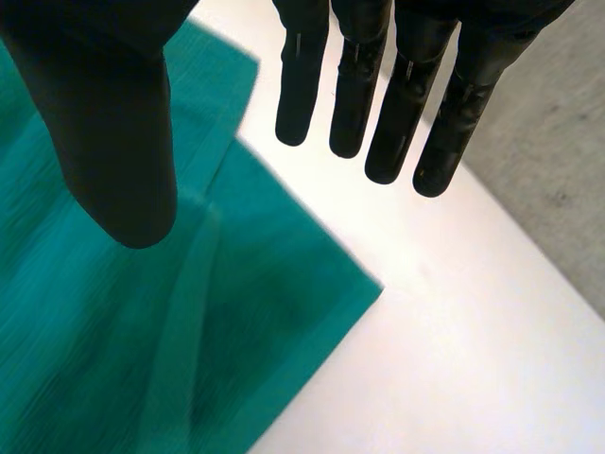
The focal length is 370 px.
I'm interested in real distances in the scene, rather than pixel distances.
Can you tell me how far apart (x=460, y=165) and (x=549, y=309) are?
0.878ft

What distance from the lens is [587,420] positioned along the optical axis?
40.7 cm

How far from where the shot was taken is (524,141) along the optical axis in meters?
0.593

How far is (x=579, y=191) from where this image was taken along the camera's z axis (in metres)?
0.555

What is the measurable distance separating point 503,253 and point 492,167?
0.184 meters

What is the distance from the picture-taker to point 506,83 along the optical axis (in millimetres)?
596

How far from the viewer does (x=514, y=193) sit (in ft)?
2.020

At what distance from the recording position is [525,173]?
60.0 cm

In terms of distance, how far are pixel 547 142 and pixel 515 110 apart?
0.233 feet

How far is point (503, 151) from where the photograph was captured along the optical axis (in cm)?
61.6

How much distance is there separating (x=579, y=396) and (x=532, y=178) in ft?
1.068

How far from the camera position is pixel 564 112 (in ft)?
1.806

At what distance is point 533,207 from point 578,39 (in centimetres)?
24.8

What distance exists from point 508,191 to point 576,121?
13.7 centimetres

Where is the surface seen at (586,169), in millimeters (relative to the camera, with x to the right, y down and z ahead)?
(425, -80, 545)

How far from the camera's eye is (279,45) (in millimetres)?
542

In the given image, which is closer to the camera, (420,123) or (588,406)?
(588,406)

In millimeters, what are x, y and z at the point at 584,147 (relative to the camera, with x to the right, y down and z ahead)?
(419, -113, 542)

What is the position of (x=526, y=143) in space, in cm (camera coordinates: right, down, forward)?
(36.3, -12.9, 59.2)
